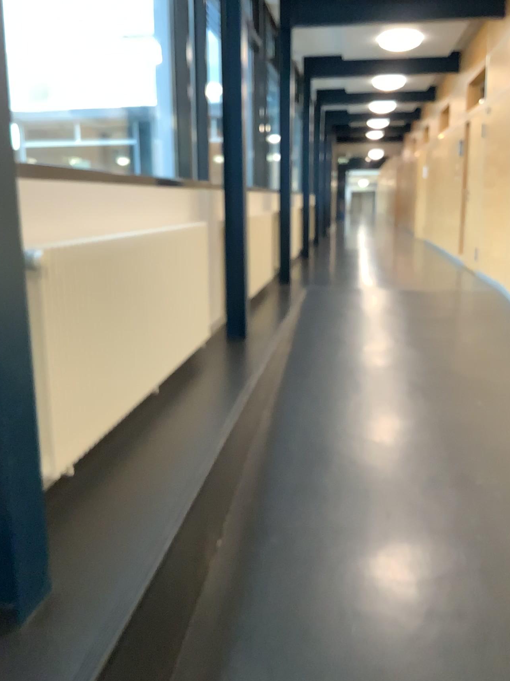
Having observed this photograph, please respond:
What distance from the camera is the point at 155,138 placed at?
13.6 ft

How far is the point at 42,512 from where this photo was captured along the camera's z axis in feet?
6.66

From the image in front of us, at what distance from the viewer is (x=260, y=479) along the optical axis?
3.15 meters

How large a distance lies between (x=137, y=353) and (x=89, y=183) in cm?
76

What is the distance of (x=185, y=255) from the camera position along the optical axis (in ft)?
12.3

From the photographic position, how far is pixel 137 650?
69.0 inches

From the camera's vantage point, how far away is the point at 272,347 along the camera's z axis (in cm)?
447

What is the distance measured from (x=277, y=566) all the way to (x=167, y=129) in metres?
2.91

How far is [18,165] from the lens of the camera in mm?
1518

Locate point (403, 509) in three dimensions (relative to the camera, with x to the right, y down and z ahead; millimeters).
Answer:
(650, 738, 2863)

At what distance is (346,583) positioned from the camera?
239cm

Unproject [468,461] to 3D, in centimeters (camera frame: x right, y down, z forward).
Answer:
(107, 60, 327)

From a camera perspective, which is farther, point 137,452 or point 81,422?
point 137,452

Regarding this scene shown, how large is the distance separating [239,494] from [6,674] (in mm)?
1707

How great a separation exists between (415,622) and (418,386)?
2.24 meters

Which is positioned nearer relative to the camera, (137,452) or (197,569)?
(197,569)

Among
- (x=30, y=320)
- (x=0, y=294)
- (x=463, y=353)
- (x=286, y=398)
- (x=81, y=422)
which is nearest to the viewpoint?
(x=0, y=294)

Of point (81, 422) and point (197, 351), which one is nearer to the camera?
point (81, 422)

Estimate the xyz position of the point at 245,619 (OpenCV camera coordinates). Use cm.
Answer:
(-3, 95, 222)

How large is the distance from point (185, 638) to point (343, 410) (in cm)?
204

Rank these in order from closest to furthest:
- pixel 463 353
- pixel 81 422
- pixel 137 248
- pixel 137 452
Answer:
pixel 81 422 → pixel 137 452 → pixel 137 248 → pixel 463 353

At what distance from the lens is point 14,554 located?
1.56 meters

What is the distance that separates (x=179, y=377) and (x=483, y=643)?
2.03 meters
